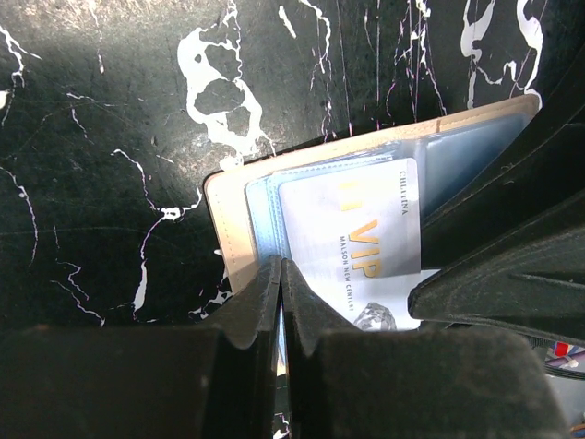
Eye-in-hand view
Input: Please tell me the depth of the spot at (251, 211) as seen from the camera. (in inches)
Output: 5.5 in
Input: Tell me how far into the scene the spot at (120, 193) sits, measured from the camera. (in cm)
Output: 11.7 cm
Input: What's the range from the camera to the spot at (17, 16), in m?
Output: 0.090 m
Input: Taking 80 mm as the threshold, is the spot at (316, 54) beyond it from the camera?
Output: yes
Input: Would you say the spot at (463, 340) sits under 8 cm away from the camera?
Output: yes
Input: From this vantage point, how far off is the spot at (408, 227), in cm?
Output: 14.7 cm
